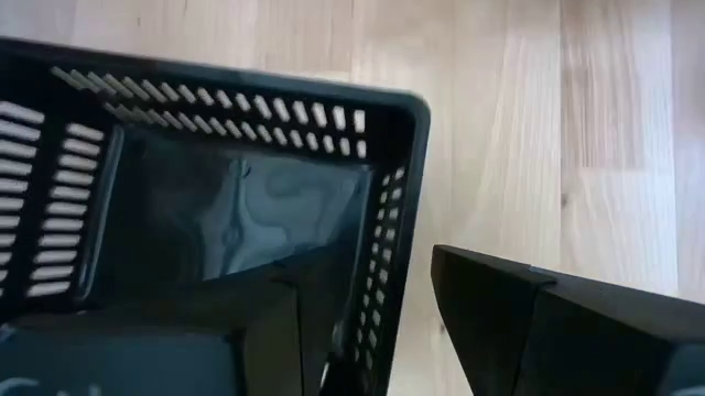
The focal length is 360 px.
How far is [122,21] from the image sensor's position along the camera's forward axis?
0.169 metres

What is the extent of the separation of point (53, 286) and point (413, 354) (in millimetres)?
164

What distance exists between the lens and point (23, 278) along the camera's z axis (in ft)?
0.490

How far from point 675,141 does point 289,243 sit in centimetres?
17.4

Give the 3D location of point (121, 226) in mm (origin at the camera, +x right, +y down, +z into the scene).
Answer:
(-118, 12, 178)

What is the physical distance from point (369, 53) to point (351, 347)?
5.12 inches

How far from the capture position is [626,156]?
152mm

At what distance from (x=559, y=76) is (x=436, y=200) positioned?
78 millimetres

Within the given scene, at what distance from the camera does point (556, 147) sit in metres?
0.154

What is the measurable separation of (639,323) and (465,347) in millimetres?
44

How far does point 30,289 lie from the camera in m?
0.151

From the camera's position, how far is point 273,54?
0.541 feet

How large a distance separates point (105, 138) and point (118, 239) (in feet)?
0.166

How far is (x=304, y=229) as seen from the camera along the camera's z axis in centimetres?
16.6

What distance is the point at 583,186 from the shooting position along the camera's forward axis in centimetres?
15.2

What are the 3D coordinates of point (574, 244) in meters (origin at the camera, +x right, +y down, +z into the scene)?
(0.093, 0.018, 0.150)

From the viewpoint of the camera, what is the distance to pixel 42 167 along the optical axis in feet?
0.514

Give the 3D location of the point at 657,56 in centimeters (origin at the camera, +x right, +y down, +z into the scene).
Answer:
(13.3, -6.4, 15.6)

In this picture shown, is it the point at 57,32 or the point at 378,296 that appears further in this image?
the point at 57,32
